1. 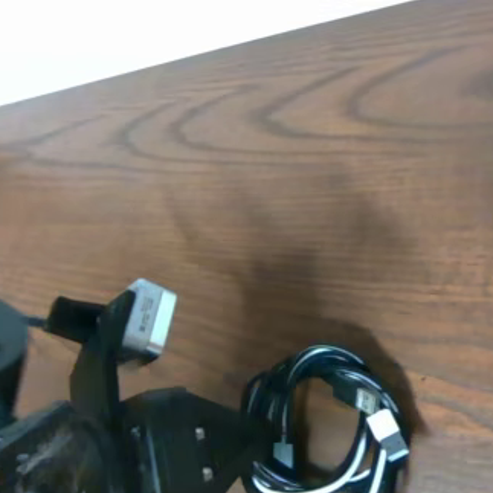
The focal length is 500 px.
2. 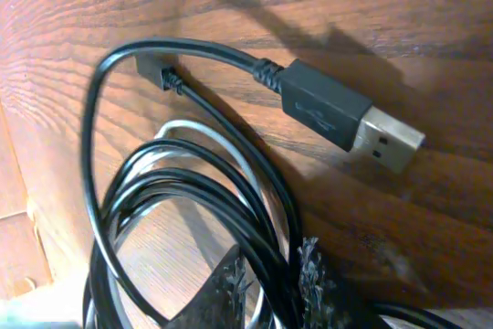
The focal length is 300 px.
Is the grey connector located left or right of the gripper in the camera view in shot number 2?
right
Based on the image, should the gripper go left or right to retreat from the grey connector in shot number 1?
right
